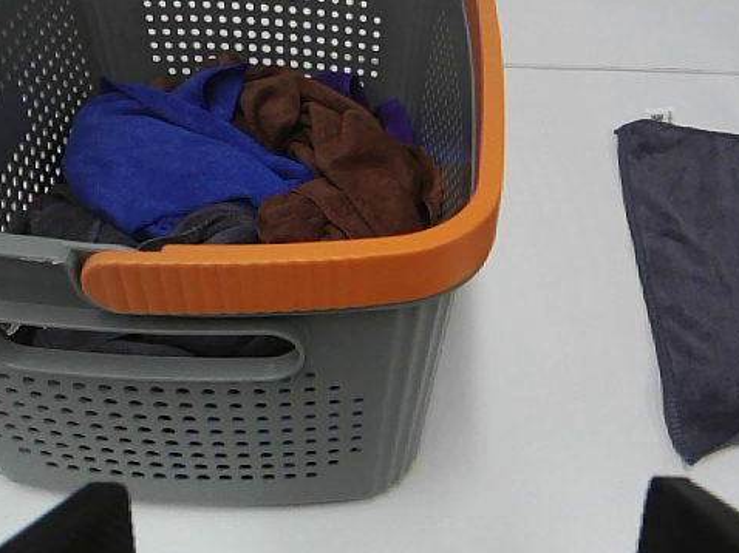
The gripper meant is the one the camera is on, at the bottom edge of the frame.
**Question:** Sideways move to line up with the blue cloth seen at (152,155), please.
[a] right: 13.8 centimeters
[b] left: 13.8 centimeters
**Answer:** [b]

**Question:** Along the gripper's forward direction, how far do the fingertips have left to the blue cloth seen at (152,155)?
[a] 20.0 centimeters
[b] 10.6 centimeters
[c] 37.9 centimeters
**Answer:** [c]

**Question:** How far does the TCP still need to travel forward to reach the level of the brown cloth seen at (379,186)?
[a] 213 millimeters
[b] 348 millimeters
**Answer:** [b]

